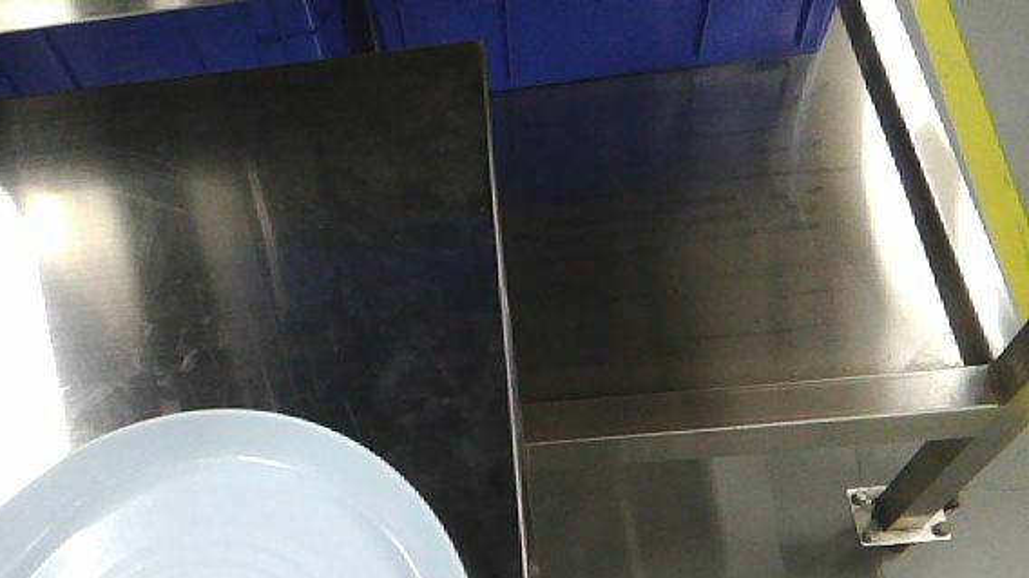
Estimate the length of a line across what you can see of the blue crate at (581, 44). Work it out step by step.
Actual size: about 46.0 cm
Opposite edges: (381, 44), (817, 44)
Apparent size = 817 - 381 = 436 px
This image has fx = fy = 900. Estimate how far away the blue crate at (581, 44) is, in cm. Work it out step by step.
Depth = focal length * actual size / apparent size = 900 * 46.0 / 436 = 95.0 cm
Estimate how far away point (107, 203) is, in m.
0.403
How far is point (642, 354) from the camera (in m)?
0.817
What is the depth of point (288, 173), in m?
0.398
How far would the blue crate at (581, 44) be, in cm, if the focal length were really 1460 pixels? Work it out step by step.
Depth = focal length * actual size / apparent size = 1460 * 46.0 / 436 = 154.0 cm
